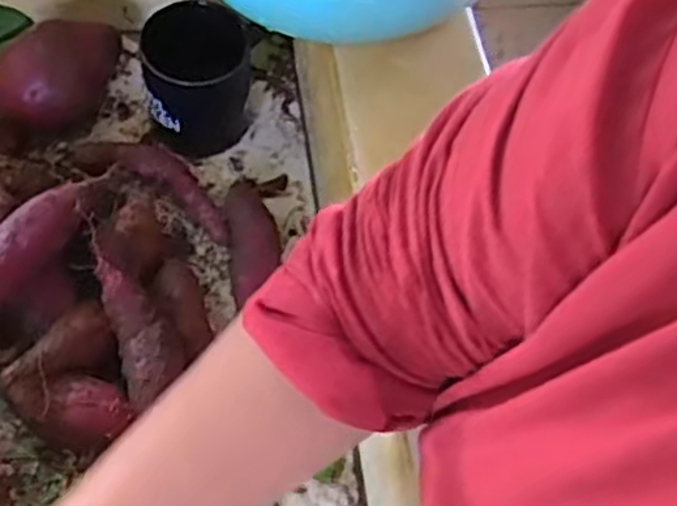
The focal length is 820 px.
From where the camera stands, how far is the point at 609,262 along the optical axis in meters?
0.230

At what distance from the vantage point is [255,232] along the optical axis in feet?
1.990

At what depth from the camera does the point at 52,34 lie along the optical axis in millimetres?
612

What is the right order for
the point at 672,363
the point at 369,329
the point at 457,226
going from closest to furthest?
1. the point at 672,363
2. the point at 457,226
3. the point at 369,329

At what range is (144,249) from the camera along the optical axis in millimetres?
572

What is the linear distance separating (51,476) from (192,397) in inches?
9.10

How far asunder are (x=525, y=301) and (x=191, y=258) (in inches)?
15.65

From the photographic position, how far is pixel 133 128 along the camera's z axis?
2.208 ft

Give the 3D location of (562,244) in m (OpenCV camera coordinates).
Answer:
(0.064, -0.002, 0.241)

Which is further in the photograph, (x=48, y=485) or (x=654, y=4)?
(x=48, y=485)

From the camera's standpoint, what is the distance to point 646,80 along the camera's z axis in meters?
0.222

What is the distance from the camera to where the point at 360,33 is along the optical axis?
517 millimetres

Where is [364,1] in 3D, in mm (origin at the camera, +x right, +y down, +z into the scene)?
(14, -143, 475)

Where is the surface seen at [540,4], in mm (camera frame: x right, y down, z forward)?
(469, -580, 1981)

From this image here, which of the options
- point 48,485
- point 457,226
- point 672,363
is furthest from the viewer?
point 48,485

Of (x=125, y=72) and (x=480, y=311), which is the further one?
(x=125, y=72)

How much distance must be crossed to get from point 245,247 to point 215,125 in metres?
0.124

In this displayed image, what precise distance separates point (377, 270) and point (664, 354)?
119mm

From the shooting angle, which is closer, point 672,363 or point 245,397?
point 672,363

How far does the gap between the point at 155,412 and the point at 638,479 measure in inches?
7.92

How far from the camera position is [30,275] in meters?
0.519

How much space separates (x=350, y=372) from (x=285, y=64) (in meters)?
0.443

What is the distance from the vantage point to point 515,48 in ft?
6.359
